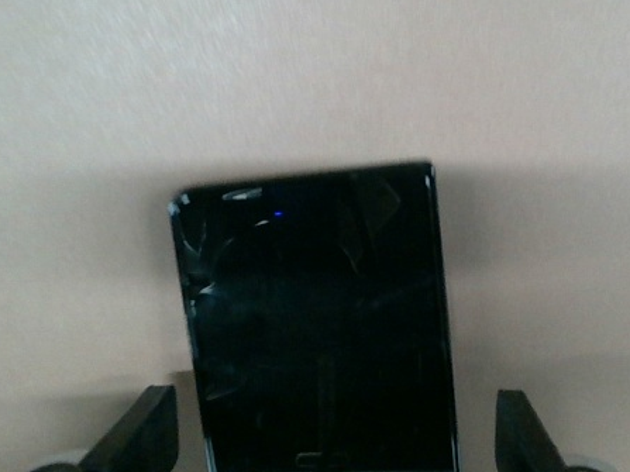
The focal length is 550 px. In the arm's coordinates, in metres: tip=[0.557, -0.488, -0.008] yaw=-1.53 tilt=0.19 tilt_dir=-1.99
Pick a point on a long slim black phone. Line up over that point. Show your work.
Long slim black phone: at (320, 331)
Going straight down, the gripper lands at: (337, 401)
Gap right in the picture ≈ -0.006 m
Gap up in the picture ≈ 0.029 m
Picture right, in the arm's axes = (cos(yaw), sin(yaw)) = (cos(-1.53), sin(-1.53)) = (0.041, -0.999)
Picture up, in the arm's axes = (-sin(yaw), cos(yaw)) = (0.999, 0.041)
Move = gap right × picture right + gap up × picture up = -0.006 × (0.041, -0.999) + 0.029 × (0.999, 0.041) = (0.029, 0.007) m
New position = tip + move = (0.557, -0.488) + (0.029, 0.007) = (0.586, -0.481) m
Length of the move = √(0.029² + 0.007²) = 0.030 m
Lined up before moving (within 0.02 m)? 0.030 ≥ 0.02, so no
